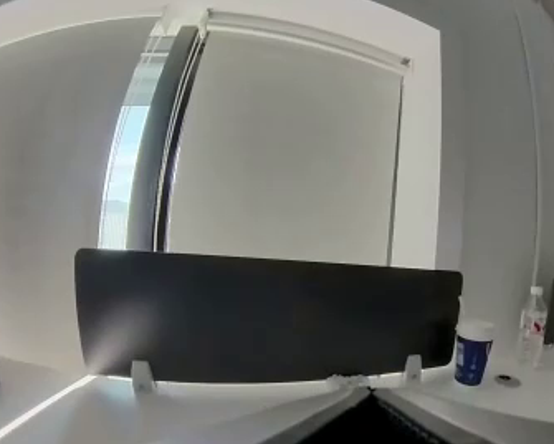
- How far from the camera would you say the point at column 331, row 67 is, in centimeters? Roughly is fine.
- About 80cm
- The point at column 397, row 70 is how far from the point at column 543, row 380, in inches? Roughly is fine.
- About 43in
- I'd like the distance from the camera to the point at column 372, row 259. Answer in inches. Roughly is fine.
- About 29in
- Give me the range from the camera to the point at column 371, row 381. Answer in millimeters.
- About 414mm
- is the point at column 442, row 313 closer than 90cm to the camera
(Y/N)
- Y
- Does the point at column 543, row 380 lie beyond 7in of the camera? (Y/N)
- Y
